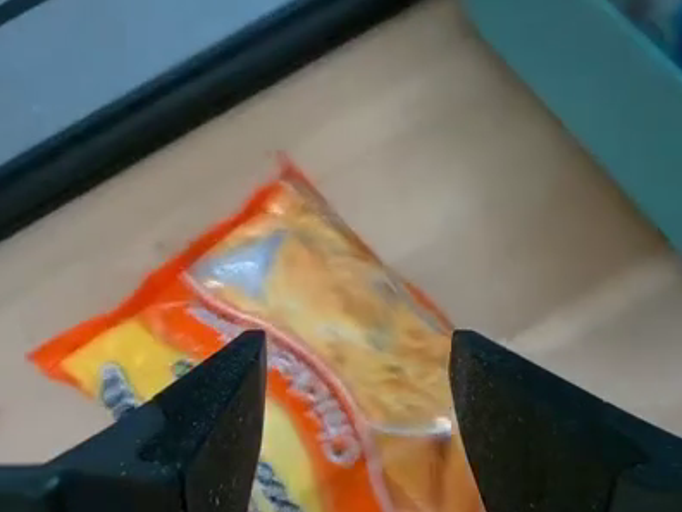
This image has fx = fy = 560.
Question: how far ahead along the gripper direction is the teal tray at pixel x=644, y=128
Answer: That'd be 8.7 centimetres.

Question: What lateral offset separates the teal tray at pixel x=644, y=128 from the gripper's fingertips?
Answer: Close to 10.0 centimetres right.

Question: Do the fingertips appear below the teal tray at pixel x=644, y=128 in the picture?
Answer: Yes.

